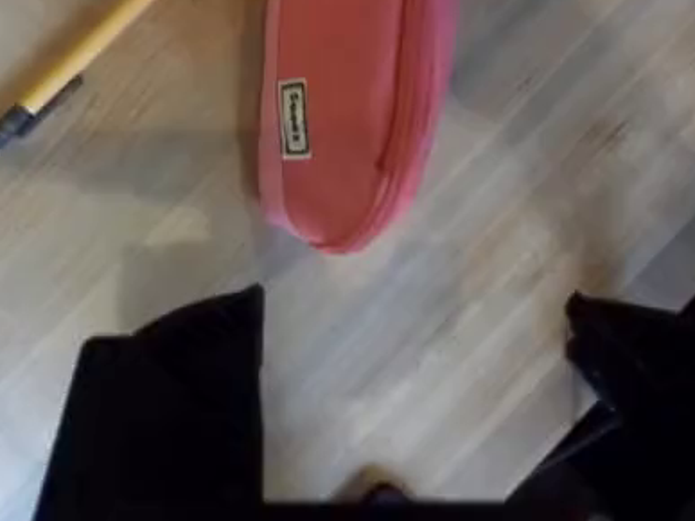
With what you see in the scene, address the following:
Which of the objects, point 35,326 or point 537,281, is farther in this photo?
point 537,281

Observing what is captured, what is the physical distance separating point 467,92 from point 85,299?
241 millimetres

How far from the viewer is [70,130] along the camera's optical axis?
32.2 cm

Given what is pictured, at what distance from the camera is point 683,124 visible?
42.9cm

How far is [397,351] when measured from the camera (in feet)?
1.254

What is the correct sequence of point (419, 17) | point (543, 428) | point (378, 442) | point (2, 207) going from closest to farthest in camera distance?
point (419, 17)
point (2, 207)
point (378, 442)
point (543, 428)

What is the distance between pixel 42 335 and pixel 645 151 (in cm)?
36.6

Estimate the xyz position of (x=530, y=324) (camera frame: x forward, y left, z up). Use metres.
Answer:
(0.406, -0.108, -0.038)

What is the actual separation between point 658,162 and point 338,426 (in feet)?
0.827

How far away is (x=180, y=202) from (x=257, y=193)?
0.042 m

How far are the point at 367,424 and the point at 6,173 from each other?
23.9 centimetres

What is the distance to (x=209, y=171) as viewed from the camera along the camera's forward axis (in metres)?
0.344

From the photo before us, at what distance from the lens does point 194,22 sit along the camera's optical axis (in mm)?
338

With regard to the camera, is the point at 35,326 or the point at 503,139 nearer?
the point at 35,326

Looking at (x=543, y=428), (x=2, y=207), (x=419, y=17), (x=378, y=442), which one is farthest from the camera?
(x=543, y=428)

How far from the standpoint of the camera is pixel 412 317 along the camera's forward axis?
1.258ft

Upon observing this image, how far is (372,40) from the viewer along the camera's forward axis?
27.8 cm

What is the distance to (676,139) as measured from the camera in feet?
1.407

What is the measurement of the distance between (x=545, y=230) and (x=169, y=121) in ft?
0.744

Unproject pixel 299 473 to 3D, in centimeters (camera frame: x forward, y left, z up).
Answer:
(36.9, 2.8, -12.1)

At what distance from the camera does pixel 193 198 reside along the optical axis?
342 mm

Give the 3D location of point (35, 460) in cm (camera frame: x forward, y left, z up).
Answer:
(32.6, 16.5, -10.6)
